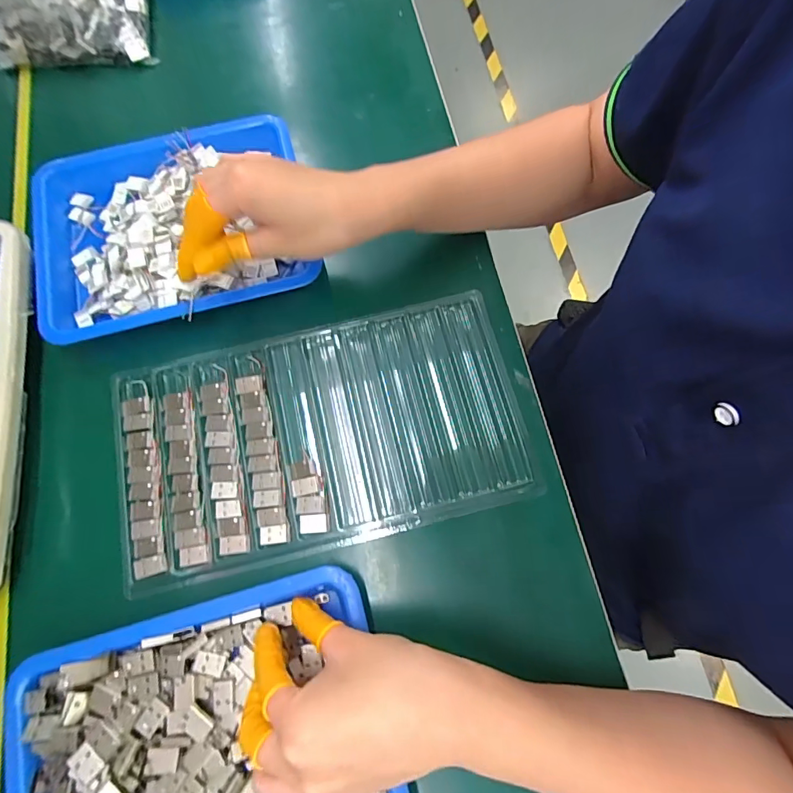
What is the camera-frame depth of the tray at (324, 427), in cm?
32.5
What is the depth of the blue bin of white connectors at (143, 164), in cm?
36.4
